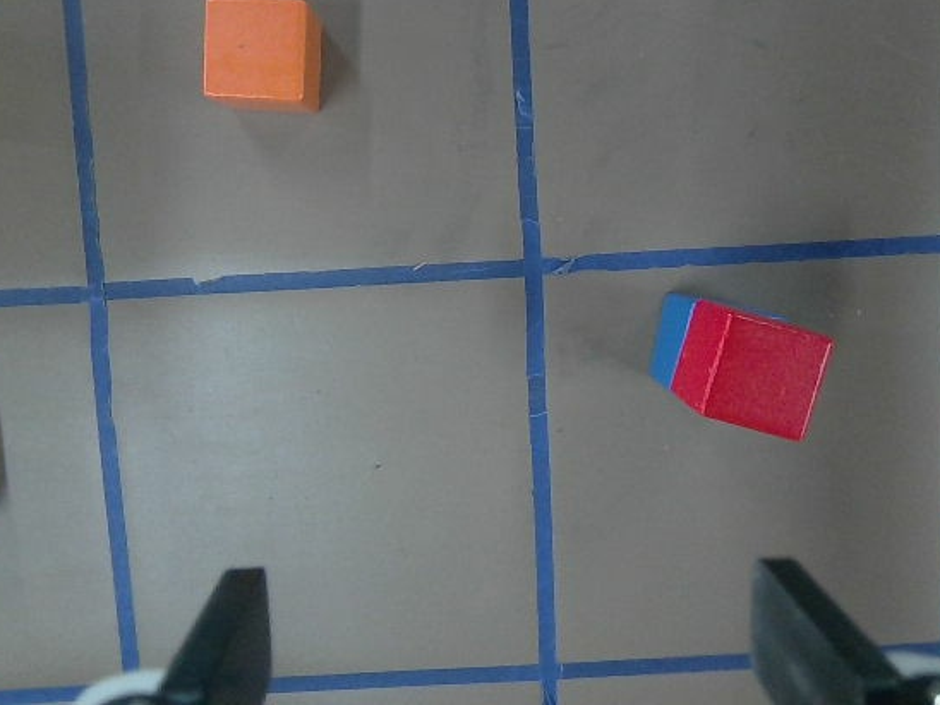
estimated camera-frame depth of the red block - 14 inches
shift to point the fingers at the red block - right 5 inches and up 0 inches
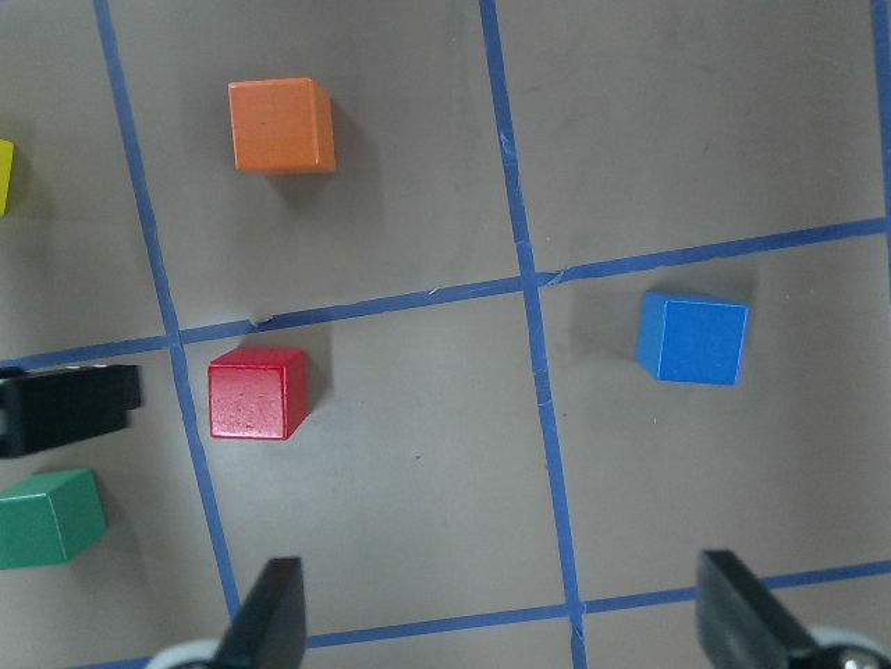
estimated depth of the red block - 15 inches
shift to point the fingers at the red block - left 5 inches and up 0 inches
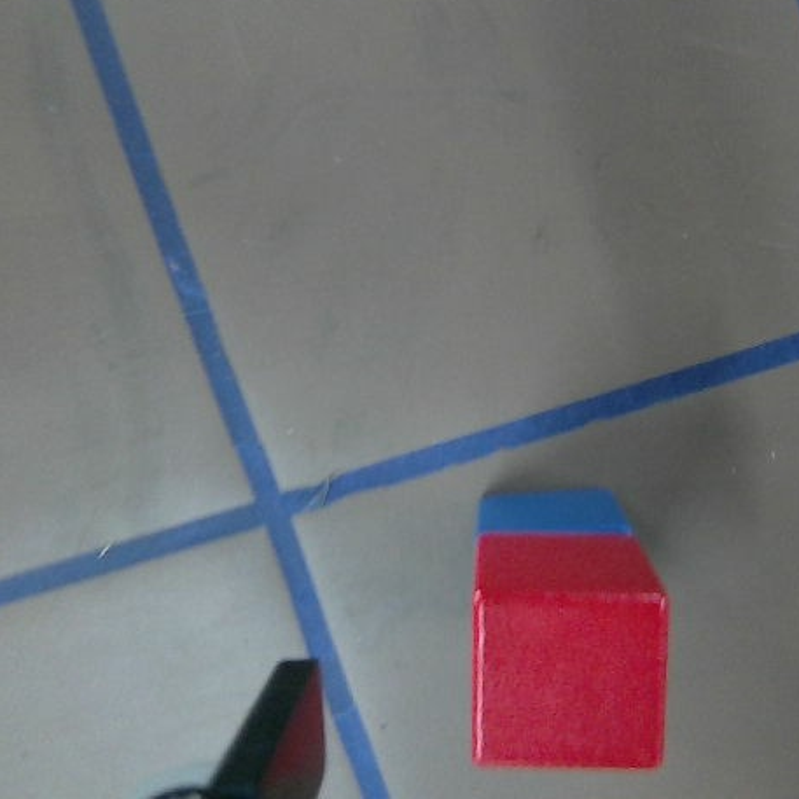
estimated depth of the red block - 8 inches
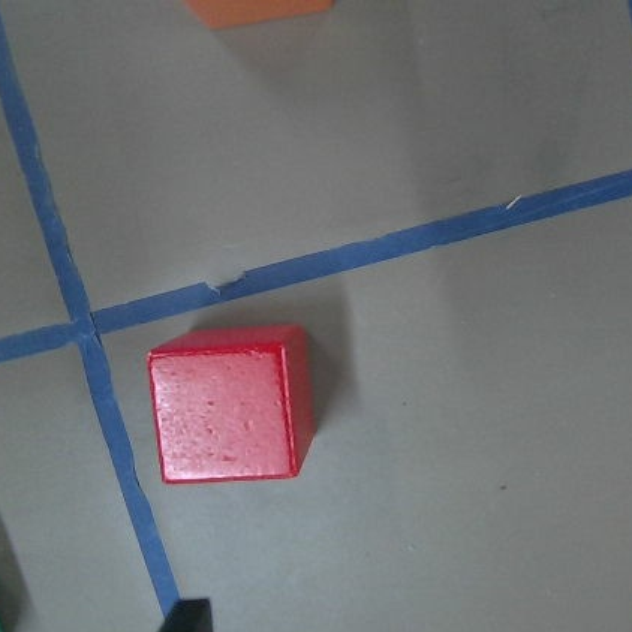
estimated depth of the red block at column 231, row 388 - 9 inches
